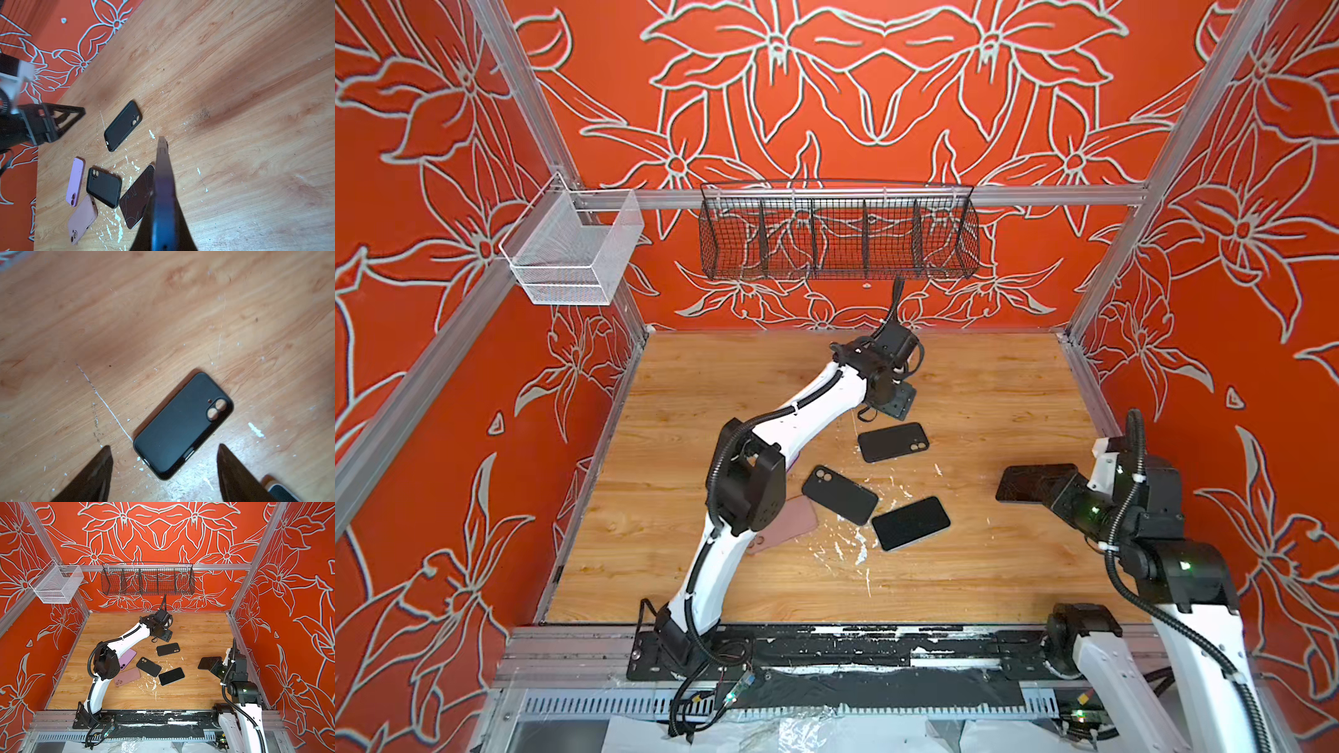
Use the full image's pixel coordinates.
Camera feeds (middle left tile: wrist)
Where along the depth axis is the case at <184, 424>, counting from the camera? Tell me briefly.
=> Around 21.7 centimeters.
What distance is there between point <326, 478> and the case at <184, 424>? Tell me briefly.
=> Just about 22.2 centimeters.
What distance is point <118, 308> from the camera at? Tell me briefly.
=> Estimated at 22.1 centimeters.
How much distance separates the camera from point <182, 406>? Answer in a sentence.
=> The depth is 21.8 centimeters.
Give me the depth of point <11, 343>. Tell me briefly.
=> Maybe 21.4 centimeters.
Depth reading at point <326, 478>? Tell me briefly.
=> Depth: 22.3 centimeters.
What depth does the camera see point <123, 396> at? Tell me briefly.
=> 21.7 centimeters, roughly.
